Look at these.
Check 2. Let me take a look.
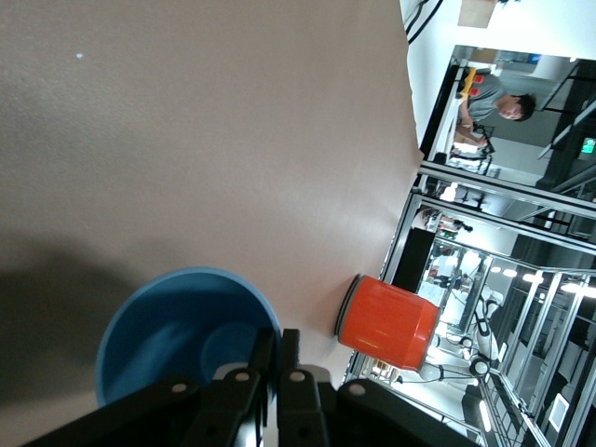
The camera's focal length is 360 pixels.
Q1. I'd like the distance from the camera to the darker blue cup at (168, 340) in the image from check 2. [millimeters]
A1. about 179 millimeters

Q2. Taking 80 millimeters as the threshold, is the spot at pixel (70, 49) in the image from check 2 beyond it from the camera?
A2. yes

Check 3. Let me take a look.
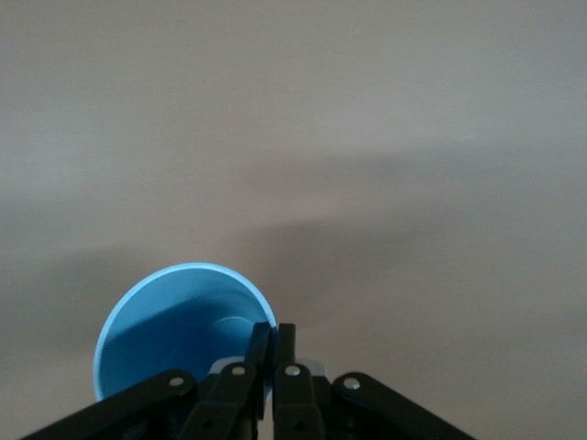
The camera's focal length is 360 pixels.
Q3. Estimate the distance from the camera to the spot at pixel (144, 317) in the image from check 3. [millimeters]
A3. about 164 millimeters

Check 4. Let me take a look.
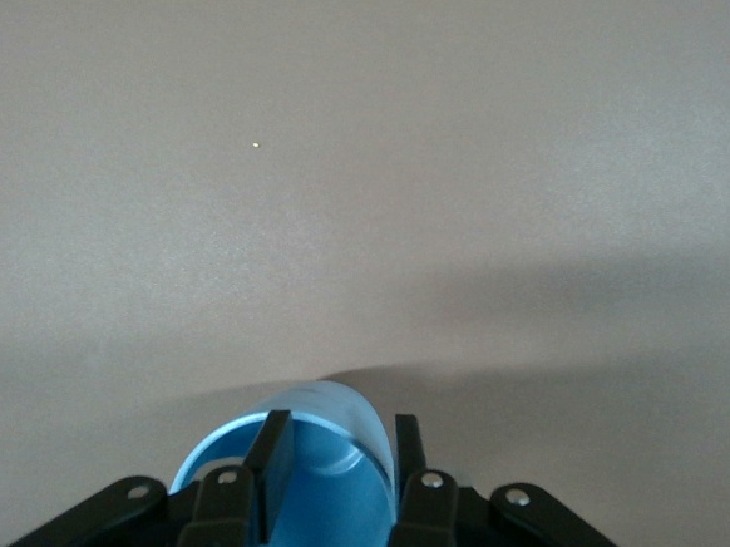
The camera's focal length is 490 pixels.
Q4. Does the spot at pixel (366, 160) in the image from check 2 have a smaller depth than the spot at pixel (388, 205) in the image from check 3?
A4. no

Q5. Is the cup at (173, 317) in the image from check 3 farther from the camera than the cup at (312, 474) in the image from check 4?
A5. no

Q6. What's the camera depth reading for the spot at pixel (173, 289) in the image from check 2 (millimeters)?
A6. about 163 millimeters

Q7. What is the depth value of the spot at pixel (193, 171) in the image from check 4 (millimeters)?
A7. about 265 millimeters

